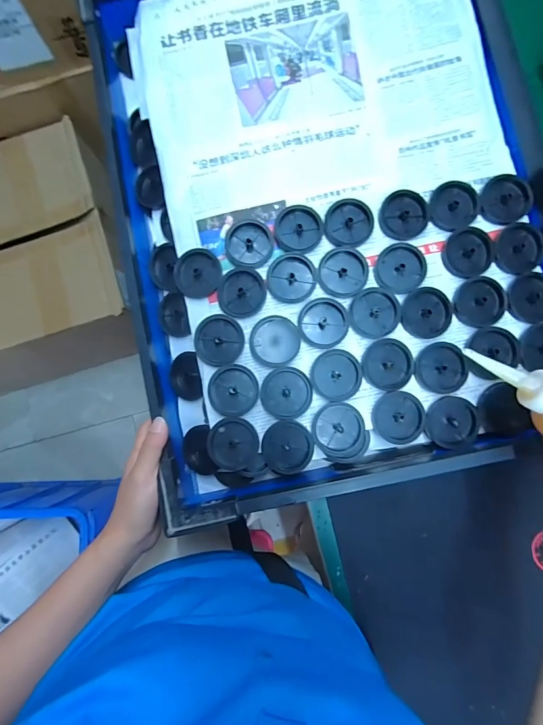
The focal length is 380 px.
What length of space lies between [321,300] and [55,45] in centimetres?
70.4

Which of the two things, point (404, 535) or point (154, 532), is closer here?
point (154, 532)

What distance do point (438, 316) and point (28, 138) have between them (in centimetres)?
85.9

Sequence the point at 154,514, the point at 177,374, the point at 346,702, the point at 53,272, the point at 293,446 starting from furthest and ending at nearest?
the point at 53,272 → the point at 177,374 → the point at 293,446 → the point at 154,514 → the point at 346,702

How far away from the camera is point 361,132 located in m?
0.425

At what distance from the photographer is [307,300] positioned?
0.411 m

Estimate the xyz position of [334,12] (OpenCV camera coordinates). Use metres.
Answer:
(0.071, -0.394, 0.426)

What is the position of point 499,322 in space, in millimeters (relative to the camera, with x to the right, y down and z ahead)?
(242, -43, 401)

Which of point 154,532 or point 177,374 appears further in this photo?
point 177,374

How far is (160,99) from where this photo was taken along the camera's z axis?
431 millimetres

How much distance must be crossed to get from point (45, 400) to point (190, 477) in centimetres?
107.4

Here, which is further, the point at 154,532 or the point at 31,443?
the point at 31,443

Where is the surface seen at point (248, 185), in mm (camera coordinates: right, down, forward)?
(-26, -200, 426)

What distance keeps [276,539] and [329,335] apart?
952 mm

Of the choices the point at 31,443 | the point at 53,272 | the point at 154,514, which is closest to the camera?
the point at 154,514

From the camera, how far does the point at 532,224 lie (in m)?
0.409

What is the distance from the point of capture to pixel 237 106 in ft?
1.414

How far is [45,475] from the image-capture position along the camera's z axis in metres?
1.219

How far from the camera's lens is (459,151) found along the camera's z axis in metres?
0.419

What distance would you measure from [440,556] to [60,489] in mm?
1073

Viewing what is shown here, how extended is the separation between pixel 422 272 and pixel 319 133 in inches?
7.75

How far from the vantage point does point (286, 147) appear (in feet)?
1.402

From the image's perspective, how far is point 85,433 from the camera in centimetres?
124.5
